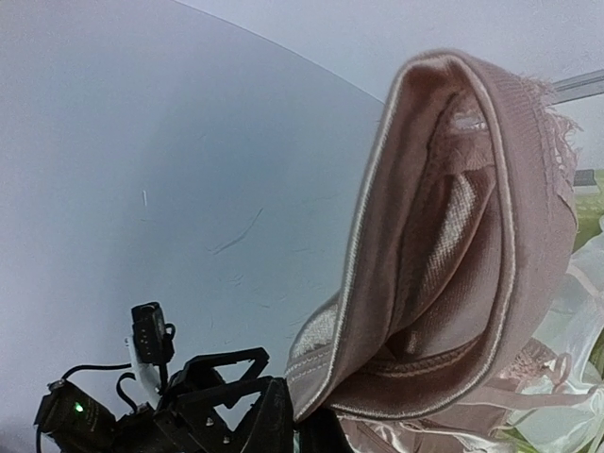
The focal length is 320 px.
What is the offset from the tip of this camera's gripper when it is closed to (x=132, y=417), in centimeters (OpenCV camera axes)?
(-15.1, 12.4, 14.4)

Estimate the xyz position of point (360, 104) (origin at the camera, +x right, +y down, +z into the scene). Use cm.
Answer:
(13.7, -25.9, 64.1)

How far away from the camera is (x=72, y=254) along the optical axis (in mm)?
467

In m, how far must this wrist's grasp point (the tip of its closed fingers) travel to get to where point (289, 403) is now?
0.016

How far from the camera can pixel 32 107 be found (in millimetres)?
425

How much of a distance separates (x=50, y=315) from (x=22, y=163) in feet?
0.904

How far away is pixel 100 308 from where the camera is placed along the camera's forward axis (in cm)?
48.5

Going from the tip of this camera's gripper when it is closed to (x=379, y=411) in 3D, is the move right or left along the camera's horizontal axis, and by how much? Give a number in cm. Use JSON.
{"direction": "right", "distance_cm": 1.7}

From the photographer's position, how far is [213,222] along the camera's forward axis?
1.803ft

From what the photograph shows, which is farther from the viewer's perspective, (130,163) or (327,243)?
(327,243)

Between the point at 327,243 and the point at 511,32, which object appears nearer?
the point at 511,32

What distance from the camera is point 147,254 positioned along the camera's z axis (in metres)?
0.513

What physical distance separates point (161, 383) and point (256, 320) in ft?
1.106

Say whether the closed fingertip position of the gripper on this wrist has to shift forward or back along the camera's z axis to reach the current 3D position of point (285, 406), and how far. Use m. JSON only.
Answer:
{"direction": "back", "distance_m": 0.019}

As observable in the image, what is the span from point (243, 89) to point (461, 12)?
15.60 inches

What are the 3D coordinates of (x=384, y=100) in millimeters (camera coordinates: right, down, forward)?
(192, -274, 648)

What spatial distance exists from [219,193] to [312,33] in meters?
0.337

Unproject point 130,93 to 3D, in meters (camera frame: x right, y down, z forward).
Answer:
(-0.293, -0.237, 0.494)

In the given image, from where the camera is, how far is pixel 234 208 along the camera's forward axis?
56.1cm

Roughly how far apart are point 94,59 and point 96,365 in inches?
22.05

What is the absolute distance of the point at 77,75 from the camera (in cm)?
45.5

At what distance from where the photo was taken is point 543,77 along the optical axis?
35.6 centimetres

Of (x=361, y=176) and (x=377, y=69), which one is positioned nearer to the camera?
(x=377, y=69)

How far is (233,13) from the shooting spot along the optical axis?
523mm

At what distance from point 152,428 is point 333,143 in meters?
0.557
